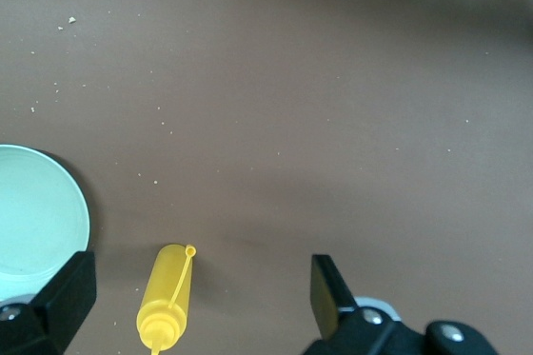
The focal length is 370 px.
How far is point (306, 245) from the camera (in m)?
0.494
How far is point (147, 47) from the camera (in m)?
0.462
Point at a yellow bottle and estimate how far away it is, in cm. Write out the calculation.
Position in the image: (164, 309)
Opposite edges: (143, 296), (188, 301)
Apparent size = sqrt((188 - 143)^2 + (301 - 296)^2) = 45 px
Physical size: about 4.5 cm
Distance from the camera = focal length * physical size / apparent size = 370 * 4.5 / 45 = 37.0 cm
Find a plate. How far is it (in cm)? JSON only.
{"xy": [7, 216], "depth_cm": 46.6}
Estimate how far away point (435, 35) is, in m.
0.480
